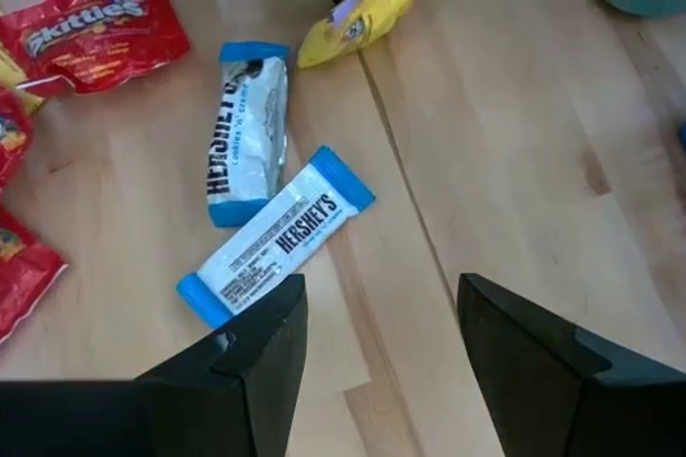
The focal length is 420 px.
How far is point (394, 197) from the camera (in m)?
0.192
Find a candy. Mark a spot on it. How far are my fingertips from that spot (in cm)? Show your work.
Where the fingertips would meet: at (395, 298), depth ≈ 10.9 cm
Candy: at (327, 196), depth ≈ 18.2 cm
Ahead = object depth - fingertip depth = 18.2 - 10.9 = 7.3 cm
Right of the fingertips ≈ -2.3 cm
Down from the fingertips ≈ -3.2 cm
Total distance = sqrt(ahead^2 + right^2 + down^2) = sqrt(7.3^2 + (-2.3)^2 + (-3.2)^2) = 8.3 cm
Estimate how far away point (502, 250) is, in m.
0.185
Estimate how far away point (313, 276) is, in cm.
18.9
